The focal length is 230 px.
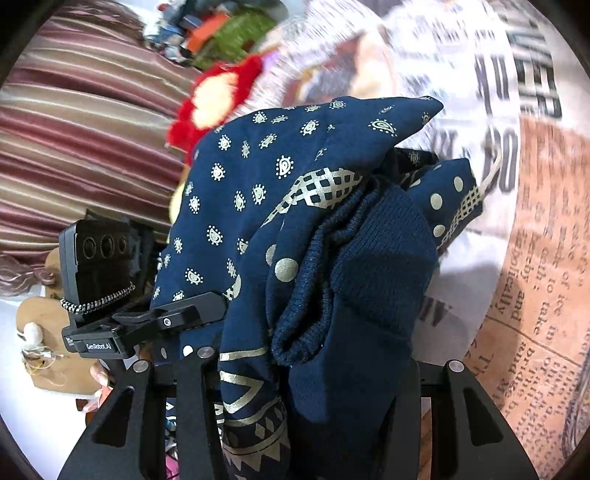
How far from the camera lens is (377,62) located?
164 mm

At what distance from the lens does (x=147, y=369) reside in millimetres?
62

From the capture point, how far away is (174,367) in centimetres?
7.0

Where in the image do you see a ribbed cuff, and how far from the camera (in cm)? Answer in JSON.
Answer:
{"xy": [369, 266], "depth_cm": 6.8}

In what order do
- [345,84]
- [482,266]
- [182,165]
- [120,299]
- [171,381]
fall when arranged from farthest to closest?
[182,165]
[345,84]
[120,299]
[482,266]
[171,381]

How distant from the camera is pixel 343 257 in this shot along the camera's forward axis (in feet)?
0.225

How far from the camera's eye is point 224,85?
0.359 m

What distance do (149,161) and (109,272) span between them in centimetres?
147.6

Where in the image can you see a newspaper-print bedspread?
(531, 258)

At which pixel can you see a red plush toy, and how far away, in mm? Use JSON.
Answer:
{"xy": [218, 99], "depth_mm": 361}

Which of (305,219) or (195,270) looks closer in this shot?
(305,219)

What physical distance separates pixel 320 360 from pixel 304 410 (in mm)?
20

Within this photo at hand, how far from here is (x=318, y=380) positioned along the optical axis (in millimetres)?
61

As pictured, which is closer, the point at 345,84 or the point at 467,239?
the point at 467,239

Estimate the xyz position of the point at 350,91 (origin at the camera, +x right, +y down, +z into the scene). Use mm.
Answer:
(55, -161, 187)

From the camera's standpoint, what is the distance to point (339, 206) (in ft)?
0.240

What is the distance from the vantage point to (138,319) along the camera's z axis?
10.8 centimetres

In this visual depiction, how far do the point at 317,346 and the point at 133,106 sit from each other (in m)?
1.753

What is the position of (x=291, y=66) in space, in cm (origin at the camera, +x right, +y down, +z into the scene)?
(-0.9, -26.0, 24.5)

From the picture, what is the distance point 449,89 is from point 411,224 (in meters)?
0.163
